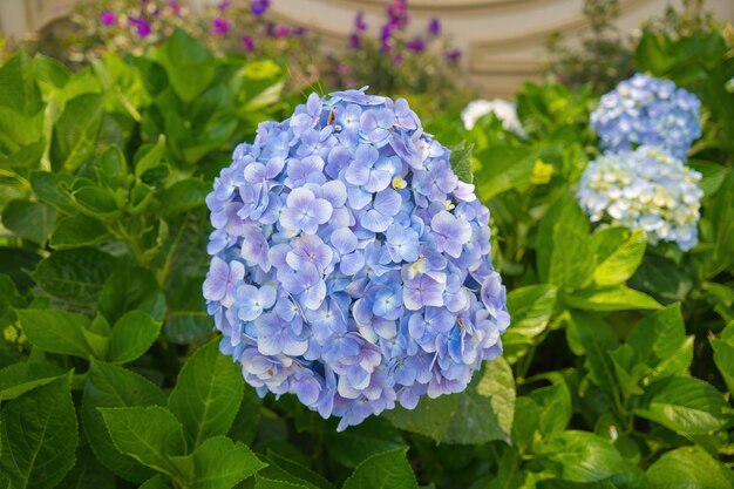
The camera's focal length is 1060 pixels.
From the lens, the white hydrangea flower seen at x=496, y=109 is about 7.5 feet away.
